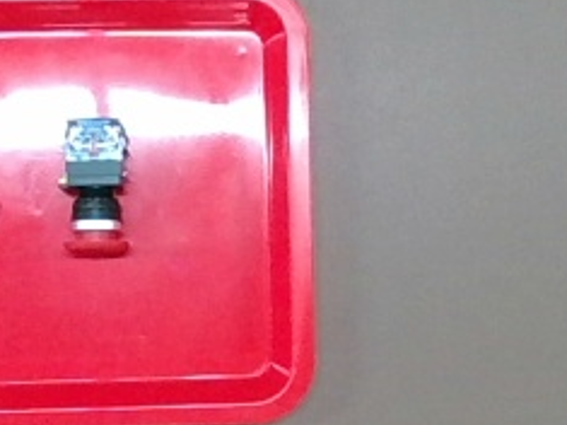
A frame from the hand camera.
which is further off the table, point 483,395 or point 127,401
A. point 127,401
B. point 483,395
A. point 127,401
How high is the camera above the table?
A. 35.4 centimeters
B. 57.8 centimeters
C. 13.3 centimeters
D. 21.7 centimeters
B. 57.8 centimeters
